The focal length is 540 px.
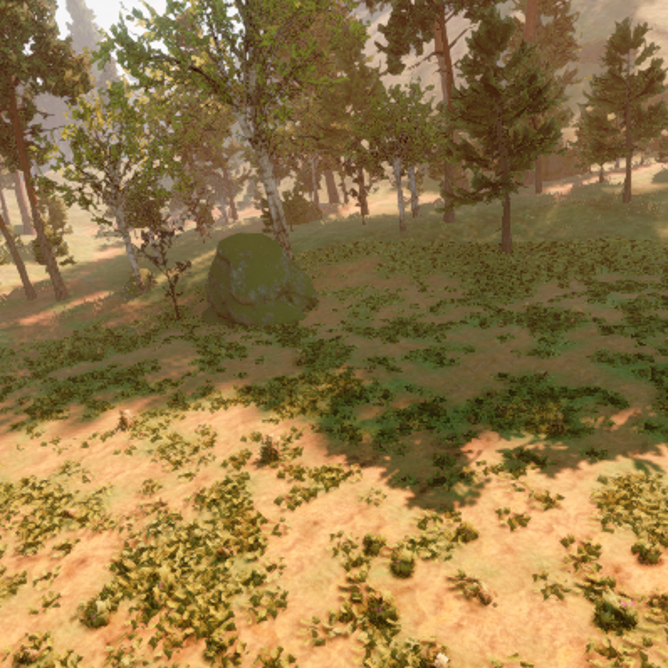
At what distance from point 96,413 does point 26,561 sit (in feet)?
28.6

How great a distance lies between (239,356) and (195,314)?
407 inches

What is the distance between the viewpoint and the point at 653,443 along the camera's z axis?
1663 cm

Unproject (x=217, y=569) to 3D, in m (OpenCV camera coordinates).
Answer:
(-2.81, 5.57, 12.54)

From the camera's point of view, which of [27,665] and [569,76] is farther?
[569,76]

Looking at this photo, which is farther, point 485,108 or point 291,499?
point 485,108

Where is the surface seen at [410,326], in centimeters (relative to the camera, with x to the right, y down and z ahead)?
(389, -41, 2910)

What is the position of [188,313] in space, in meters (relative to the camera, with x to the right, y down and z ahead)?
(-9.90, -1.41, 35.31)

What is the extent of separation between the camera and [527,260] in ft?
114

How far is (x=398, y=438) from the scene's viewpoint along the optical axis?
1805 cm

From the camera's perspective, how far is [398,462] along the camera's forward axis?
16689 mm

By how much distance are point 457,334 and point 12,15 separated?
113 ft

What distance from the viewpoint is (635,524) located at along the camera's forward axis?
1332 centimetres

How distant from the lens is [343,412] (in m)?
19.8

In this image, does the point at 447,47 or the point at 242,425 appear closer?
the point at 242,425

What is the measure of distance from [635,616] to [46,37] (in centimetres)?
4587

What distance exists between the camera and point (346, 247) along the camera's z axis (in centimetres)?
3908

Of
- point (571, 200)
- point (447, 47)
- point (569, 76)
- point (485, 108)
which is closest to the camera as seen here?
point (485, 108)

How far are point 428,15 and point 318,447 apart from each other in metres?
29.5

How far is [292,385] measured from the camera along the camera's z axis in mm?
22377

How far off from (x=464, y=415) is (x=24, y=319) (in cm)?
3420

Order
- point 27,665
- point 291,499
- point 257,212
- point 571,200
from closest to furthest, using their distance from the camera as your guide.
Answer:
point 27,665 → point 291,499 → point 571,200 → point 257,212

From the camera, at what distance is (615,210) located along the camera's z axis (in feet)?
130
